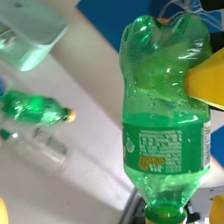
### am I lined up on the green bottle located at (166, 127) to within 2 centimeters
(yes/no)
no

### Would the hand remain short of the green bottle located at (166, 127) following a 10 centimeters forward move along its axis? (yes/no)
no

